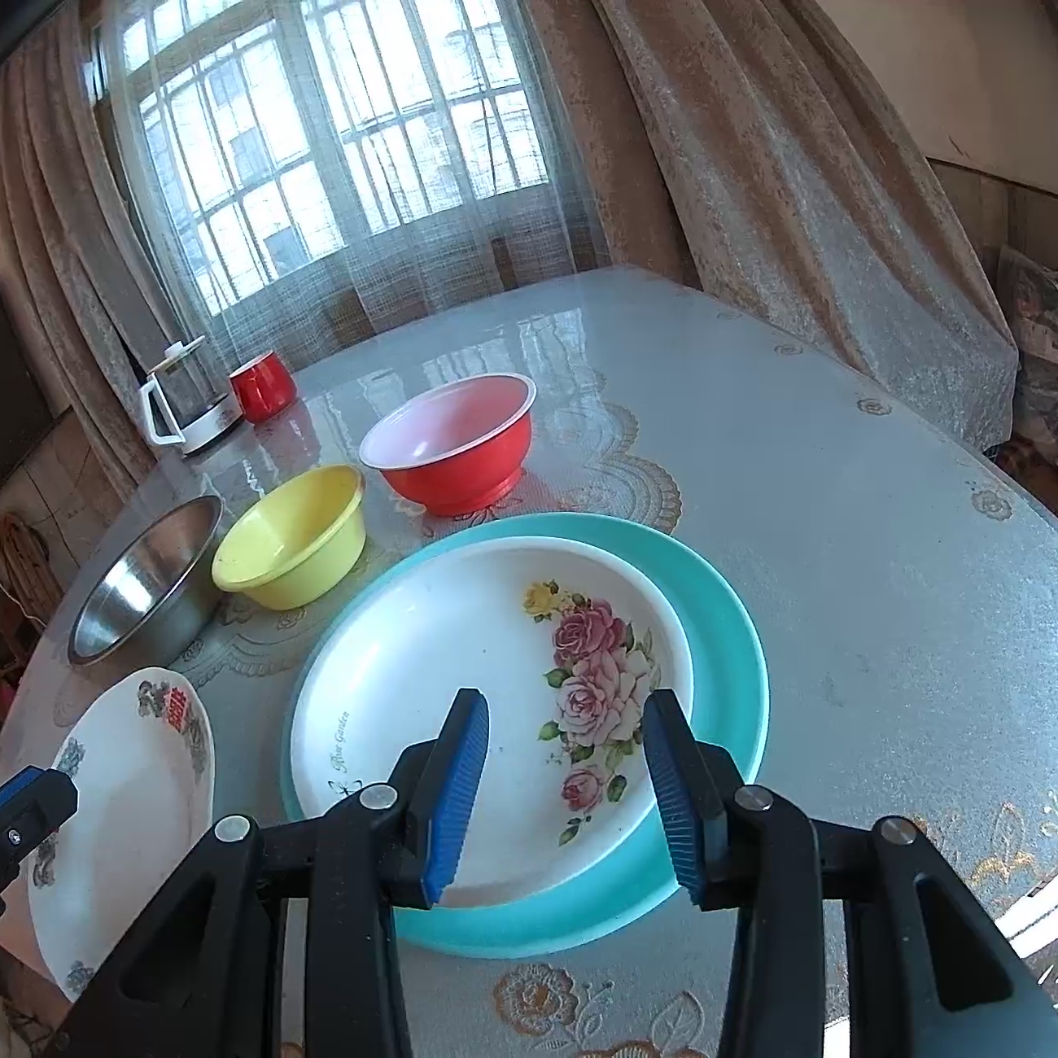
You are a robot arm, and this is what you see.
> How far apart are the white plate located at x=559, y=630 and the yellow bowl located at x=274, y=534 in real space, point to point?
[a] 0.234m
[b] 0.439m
a
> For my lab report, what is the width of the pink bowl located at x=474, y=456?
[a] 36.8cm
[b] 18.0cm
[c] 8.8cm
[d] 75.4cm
c
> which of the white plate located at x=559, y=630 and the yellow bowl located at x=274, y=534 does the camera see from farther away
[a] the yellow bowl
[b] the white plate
a
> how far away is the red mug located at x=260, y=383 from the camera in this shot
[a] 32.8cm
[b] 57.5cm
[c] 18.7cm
b
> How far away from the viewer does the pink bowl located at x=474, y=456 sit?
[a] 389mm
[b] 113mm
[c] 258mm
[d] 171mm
c
